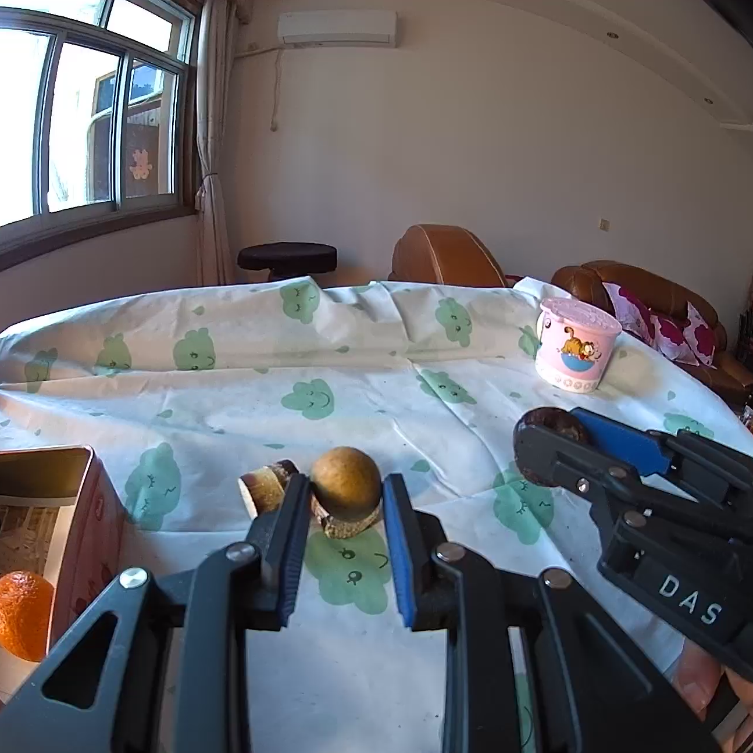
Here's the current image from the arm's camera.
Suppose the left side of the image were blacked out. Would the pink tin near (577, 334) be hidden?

No

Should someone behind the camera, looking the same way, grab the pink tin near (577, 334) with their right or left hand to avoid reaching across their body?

Right

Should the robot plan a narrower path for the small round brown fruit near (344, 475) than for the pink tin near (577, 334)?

Yes

